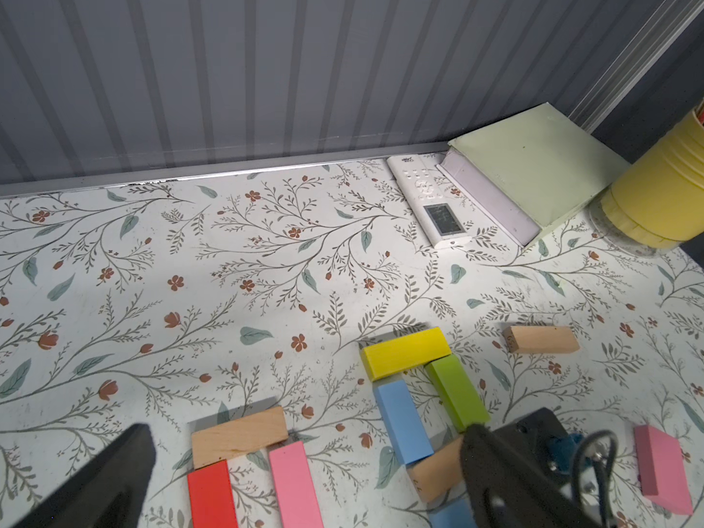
depth check: the yellow block at (388,357) vs the pink block at (297,500), which is farther
=> My answer is the yellow block.
